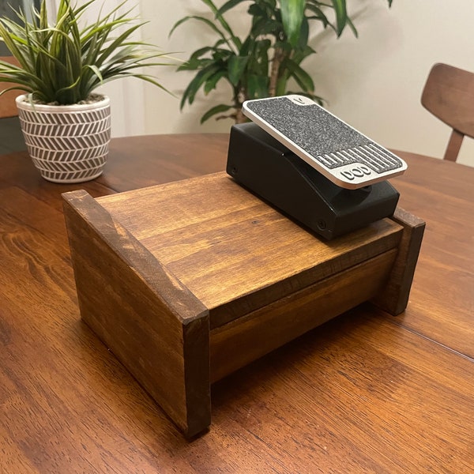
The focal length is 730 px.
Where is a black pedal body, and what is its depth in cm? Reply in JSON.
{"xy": [302, 186], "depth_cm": 65.0}
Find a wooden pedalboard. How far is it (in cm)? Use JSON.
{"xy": [218, 280], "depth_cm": 57.3}
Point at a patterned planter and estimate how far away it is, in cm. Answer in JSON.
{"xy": [66, 138], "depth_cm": 91.7}
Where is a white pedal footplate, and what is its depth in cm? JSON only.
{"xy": [325, 141], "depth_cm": 66.4}
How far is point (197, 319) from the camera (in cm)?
52.7
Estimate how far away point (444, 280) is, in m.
0.75
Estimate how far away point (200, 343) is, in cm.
53.8
